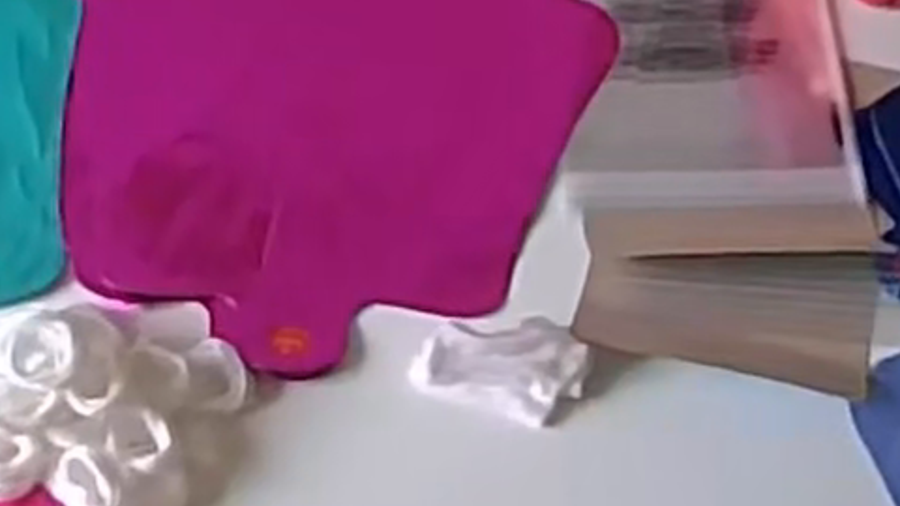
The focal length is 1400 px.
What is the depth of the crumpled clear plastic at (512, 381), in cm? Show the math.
Edge pixels: (424, 337), (586, 394)
True size ≈ 6.4 cm
Size in pixels = sqrt((586 - 424)^2 + (394 - 337)^2) = 172 px
Depth = focal length * true size / size in pixels = 1400 * 6.4 / 172 = 52.1 cm
